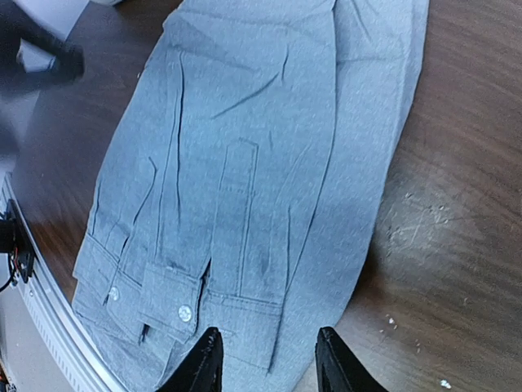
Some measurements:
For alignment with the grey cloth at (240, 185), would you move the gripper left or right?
left
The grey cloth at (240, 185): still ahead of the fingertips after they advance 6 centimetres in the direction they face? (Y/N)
Y
